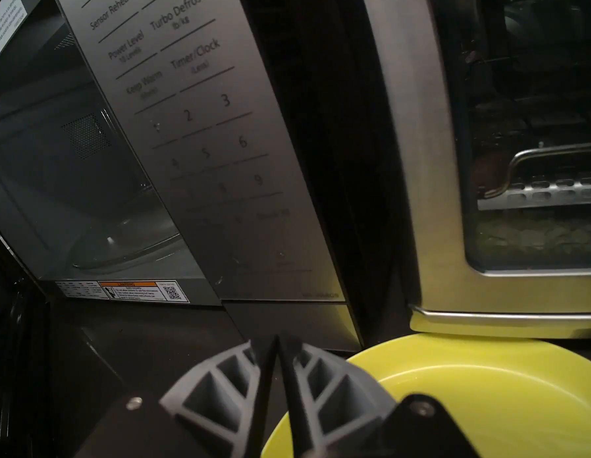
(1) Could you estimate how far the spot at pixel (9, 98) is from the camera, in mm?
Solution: 351 millimeters, roughly.
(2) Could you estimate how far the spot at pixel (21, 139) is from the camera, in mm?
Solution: 414 millimeters, roughly.
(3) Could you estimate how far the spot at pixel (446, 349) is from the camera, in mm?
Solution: 168 millimeters, roughly.
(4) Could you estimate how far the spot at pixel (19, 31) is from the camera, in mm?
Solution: 181 millimeters, roughly.
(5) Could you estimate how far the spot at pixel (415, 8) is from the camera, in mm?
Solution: 91 millimeters, roughly.
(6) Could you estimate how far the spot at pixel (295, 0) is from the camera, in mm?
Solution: 122 millimeters, roughly.
